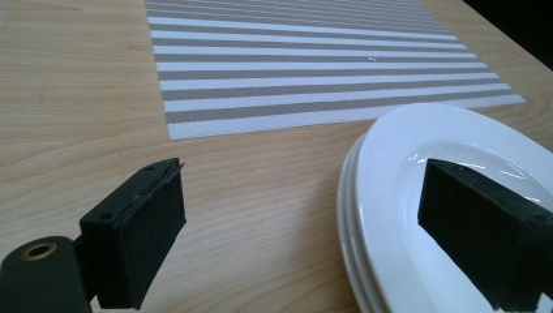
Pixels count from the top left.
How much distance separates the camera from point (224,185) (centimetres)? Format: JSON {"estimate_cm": 18.1}
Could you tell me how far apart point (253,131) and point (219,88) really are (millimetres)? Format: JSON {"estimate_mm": 50}
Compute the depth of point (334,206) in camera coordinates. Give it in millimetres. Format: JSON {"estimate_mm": 196}
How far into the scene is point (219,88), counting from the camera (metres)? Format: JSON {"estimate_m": 0.232}
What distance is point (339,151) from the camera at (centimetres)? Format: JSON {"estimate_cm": 22.7}
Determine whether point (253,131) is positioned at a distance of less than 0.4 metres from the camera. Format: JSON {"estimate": true}
